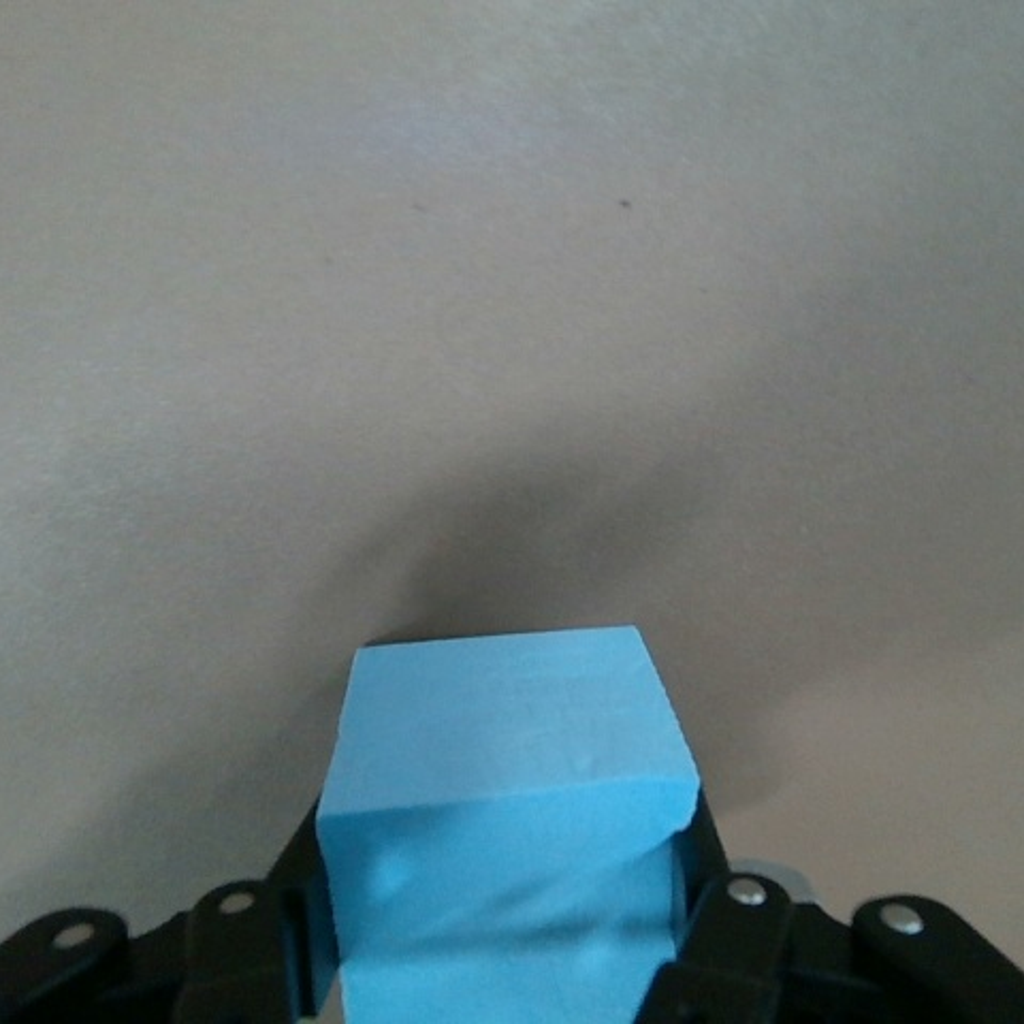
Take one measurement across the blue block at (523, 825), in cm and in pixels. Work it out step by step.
Real span ≈ 5.7 cm
Edges: (318, 825), (685, 825)
Apparent span = 685 − 318 = 367 px
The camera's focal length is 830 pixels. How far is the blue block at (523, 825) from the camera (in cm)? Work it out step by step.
Distance = focal length × real span ÷ apparent span = 830 × 5.7 ÷ 367 = 12.9 cm
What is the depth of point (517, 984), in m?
0.130
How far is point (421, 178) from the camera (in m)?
0.155
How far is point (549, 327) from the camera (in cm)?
16.5
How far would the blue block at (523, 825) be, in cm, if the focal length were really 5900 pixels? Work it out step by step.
Distance = focal length × real span ÷ apparent span = 5900 × 5.7 ÷ 367 = 91.6 cm
